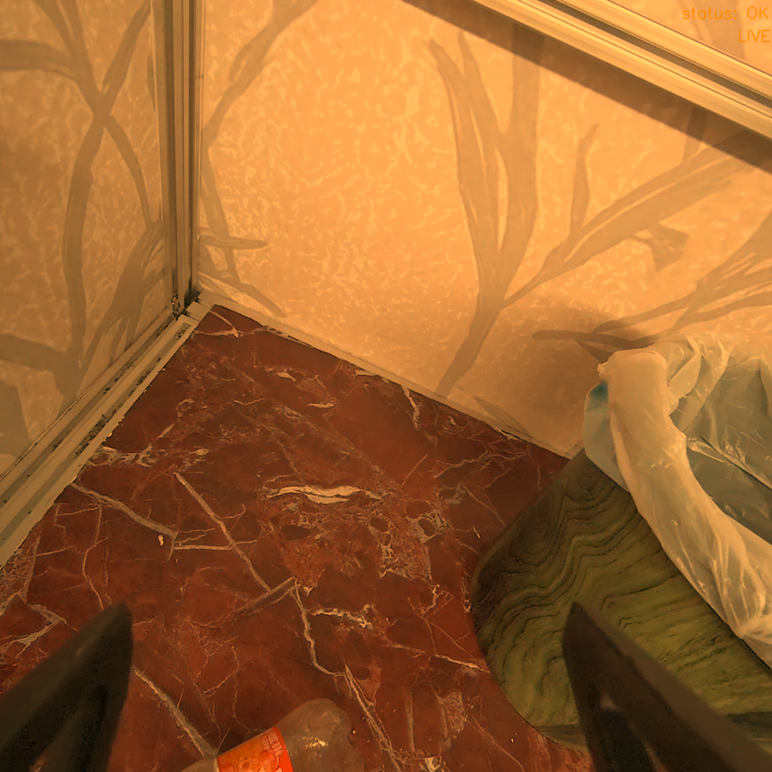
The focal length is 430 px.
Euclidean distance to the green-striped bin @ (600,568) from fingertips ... 0.250 m.
